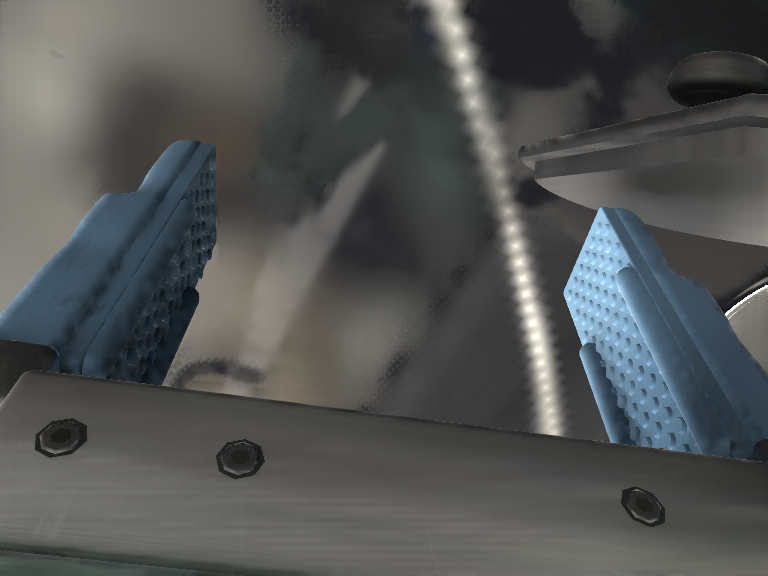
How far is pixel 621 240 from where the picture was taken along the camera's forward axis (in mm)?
135

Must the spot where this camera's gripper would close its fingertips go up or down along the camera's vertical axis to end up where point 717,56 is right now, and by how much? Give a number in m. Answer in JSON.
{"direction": "up", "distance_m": 0.039}

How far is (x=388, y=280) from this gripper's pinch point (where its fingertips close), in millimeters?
165

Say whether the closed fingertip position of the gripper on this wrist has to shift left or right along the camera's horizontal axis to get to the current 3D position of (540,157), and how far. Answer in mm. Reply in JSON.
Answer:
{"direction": "right", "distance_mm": 41}

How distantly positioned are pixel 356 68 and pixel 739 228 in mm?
161

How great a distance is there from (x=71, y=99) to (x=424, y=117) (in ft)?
0.503

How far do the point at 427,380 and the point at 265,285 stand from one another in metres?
0.116

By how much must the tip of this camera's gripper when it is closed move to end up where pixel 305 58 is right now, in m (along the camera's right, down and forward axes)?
(-0.038, -0.081, 0.099)

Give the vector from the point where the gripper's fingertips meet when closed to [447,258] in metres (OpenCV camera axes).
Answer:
(0.029, 0.001, 0.160)

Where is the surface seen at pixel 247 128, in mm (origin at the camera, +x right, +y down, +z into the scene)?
(-61, -72, 267)

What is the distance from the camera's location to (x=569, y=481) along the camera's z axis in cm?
6.5

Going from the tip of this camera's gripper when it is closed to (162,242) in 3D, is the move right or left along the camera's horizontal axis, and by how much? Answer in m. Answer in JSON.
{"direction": "left", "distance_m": 0.045}

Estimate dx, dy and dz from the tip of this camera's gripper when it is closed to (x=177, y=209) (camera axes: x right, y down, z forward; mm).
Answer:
(-45, 1, -37)

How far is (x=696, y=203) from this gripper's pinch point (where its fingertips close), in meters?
0.080

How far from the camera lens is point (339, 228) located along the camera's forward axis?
0.298 meters

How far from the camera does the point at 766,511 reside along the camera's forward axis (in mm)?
66

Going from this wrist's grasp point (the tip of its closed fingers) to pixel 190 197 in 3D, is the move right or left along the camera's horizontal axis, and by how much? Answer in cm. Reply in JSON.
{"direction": "left", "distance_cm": 4.5}

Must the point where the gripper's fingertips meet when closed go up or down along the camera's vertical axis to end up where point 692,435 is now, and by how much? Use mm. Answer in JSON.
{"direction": "down", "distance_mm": 40}

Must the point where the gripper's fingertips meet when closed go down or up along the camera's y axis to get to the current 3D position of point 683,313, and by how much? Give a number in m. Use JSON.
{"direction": "down", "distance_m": 0.021}

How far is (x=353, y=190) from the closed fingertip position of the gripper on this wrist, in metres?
0.139
